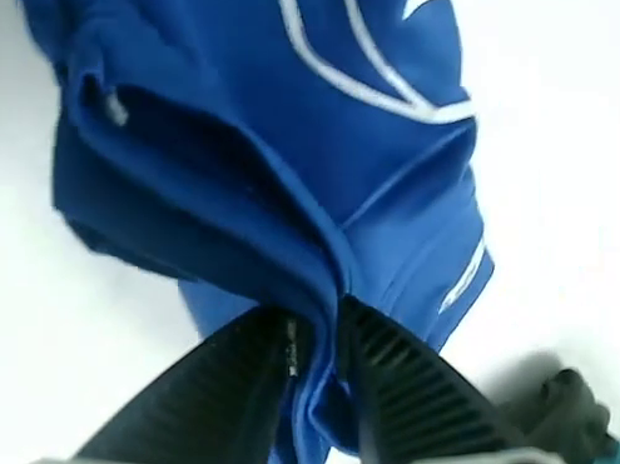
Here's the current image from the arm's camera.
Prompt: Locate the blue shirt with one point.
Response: x=315, y=176

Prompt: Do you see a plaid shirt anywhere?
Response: no

